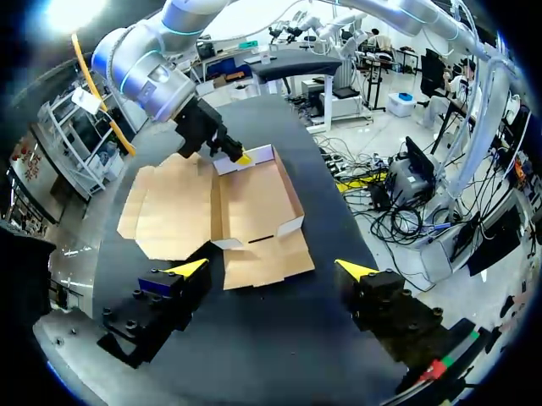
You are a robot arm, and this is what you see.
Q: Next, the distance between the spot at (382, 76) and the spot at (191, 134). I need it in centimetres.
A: That's roughly 474.9 centimetres.
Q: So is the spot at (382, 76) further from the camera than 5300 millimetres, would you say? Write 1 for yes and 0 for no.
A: 0
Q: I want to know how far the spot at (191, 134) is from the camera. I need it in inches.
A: Estimated at 11.5 inches.
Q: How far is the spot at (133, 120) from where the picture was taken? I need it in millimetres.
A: 2804 millimetres from the camera.
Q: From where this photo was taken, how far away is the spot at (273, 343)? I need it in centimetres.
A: That's 19.2 centimetres.
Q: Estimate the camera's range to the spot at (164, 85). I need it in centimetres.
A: It's 20.4 centimetres away.
